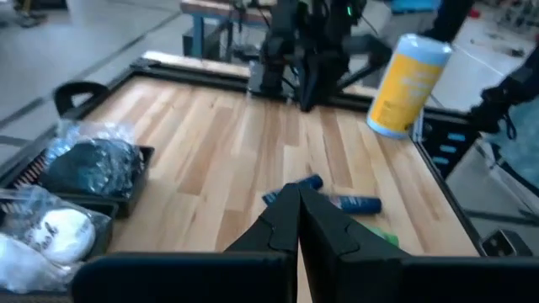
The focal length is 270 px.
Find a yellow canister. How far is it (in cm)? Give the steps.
Pixel: (422, 55)
Edges: (384, 75), (428, 95)
Apparent size = √((428 - 384)² + (95 - 75)²) = 48 px
Physical size ≈ 10.8 cm
Depth = focal length × physical size / apparent size = 270 × 10.8 / 48 = 60.8 cm
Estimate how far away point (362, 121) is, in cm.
72.5
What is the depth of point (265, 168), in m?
0.519
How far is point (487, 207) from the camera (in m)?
2.046
